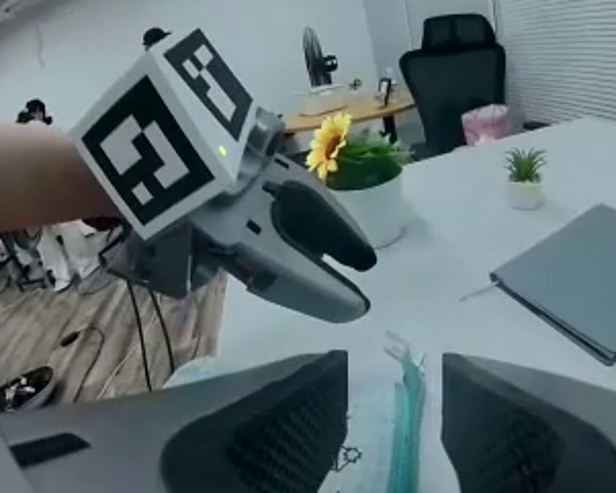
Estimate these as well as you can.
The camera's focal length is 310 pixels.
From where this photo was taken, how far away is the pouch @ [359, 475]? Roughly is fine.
18 centimetres

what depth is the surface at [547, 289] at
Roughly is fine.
24 centimetres

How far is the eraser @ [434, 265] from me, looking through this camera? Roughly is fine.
not in this picture

